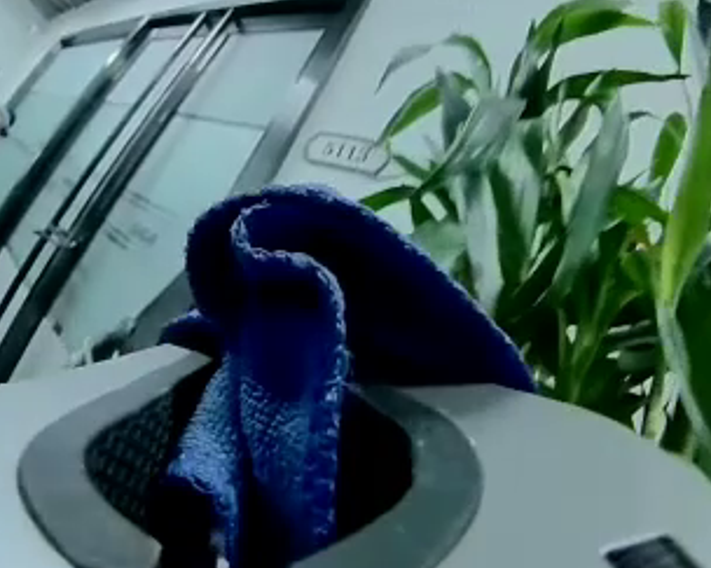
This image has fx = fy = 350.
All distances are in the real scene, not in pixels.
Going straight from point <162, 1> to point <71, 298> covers eight feet.
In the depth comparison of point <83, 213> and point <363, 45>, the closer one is point <363, 45>.
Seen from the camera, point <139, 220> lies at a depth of four feet.
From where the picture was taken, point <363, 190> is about three feet away.
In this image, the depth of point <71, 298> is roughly four feet.
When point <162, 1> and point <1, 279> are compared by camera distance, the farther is point <162, 1>.
